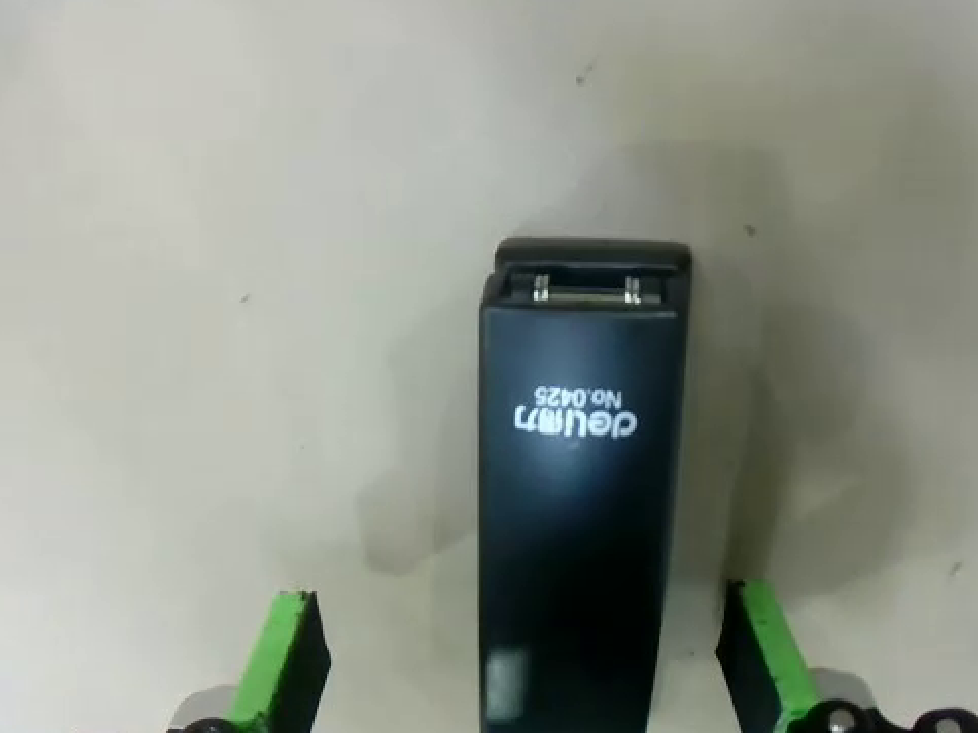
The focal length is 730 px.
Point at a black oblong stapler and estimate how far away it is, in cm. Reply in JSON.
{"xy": [579, 317], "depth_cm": 10.0}
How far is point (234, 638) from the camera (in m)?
0.184
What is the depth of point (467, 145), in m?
0.117
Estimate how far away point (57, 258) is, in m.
0.142
